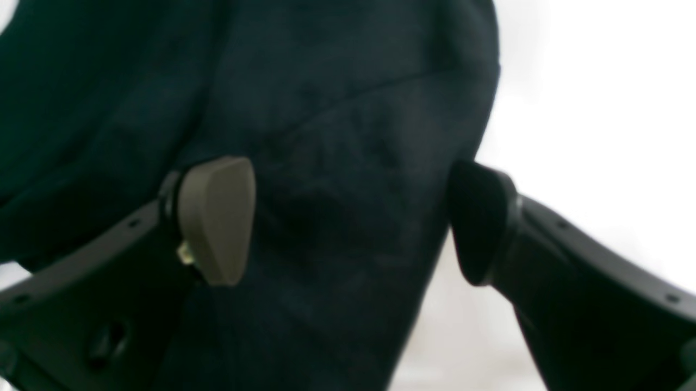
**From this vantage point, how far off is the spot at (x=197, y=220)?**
Roughly 71 millimeters.

